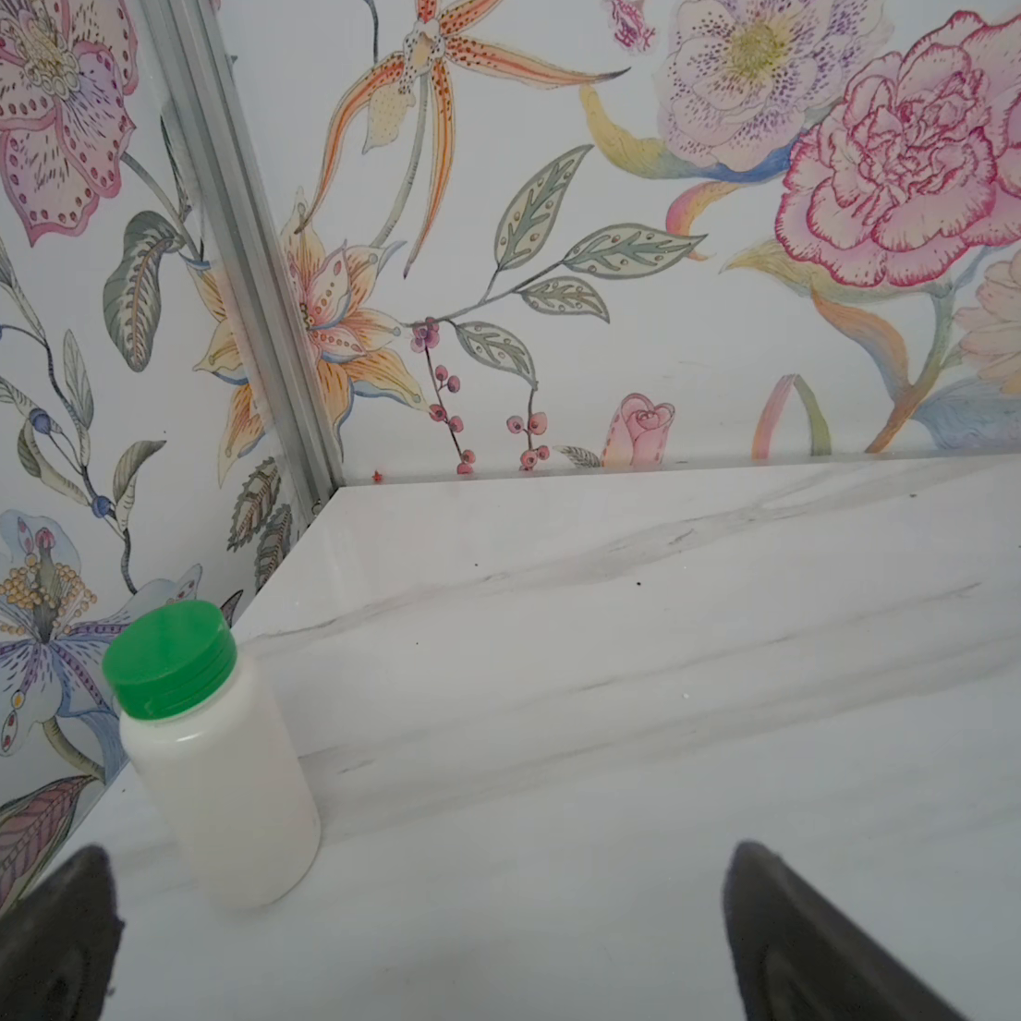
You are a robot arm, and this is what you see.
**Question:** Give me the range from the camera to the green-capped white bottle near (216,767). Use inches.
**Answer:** Around 8.0 in.

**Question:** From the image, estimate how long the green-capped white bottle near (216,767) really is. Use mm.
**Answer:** That's around 111 mm.

